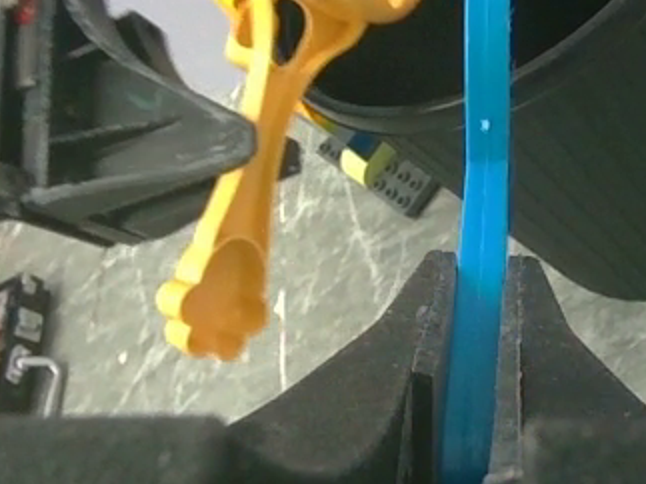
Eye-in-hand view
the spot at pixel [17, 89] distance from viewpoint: 14.2 in
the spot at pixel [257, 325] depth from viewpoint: 13.1 in
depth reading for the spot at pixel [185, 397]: 30.5 in
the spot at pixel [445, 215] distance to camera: 26.9 in
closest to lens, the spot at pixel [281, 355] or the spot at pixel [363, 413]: the spot at pixel [363, 413]
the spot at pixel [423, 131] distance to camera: 14.2 in
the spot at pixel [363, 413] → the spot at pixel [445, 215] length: 23.9 in
